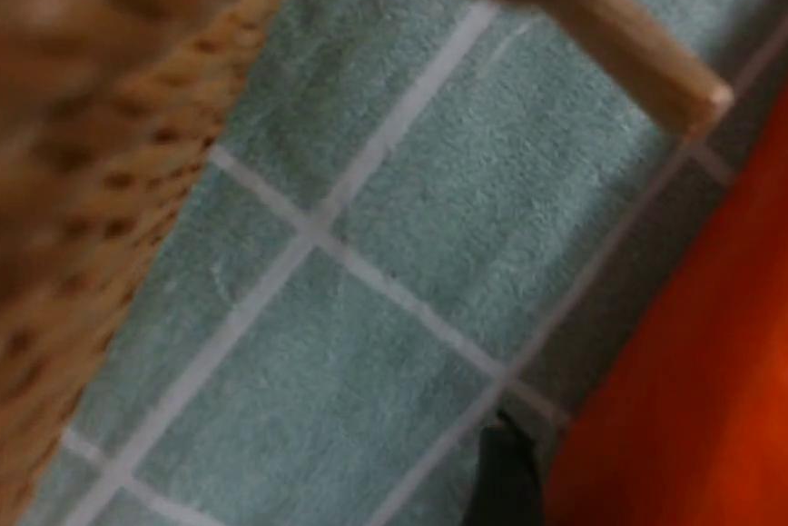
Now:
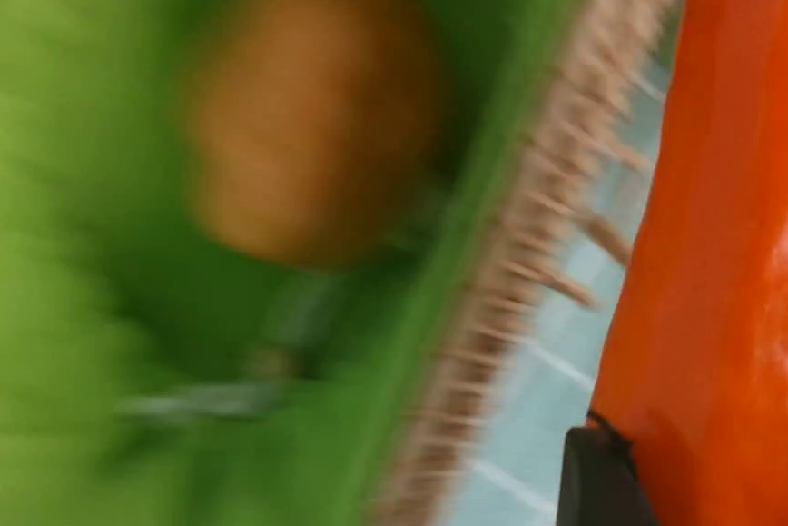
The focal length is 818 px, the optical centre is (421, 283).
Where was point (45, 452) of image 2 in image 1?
out of view
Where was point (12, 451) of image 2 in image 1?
out of view
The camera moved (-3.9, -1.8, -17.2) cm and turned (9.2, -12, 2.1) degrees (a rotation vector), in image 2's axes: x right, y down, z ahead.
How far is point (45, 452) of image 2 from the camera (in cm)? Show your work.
In image 1: out of view, so can't triangulate
Estimated depth: about 22.2 cm
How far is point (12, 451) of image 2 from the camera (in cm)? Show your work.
In image 1: out of view, so can't triangulate
Estimated depth: about 21.5 cm
